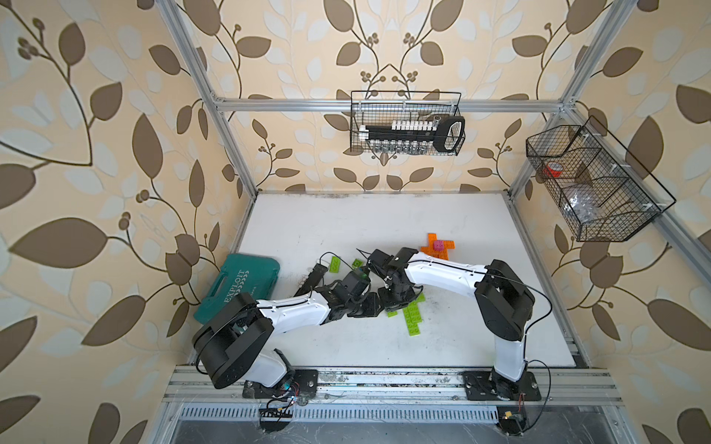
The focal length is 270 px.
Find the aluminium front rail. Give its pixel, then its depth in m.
(336, 387), 0.765 m
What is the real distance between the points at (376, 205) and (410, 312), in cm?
51.7
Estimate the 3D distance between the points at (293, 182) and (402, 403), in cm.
92.3
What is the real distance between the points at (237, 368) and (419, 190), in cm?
100.4
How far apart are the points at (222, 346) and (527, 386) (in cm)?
78.6
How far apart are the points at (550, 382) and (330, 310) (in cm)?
61.8
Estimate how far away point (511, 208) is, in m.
1.20
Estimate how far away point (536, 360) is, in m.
0.69
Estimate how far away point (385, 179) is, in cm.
121.4
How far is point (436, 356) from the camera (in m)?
0.81
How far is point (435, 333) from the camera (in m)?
0.85
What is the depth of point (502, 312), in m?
0.48
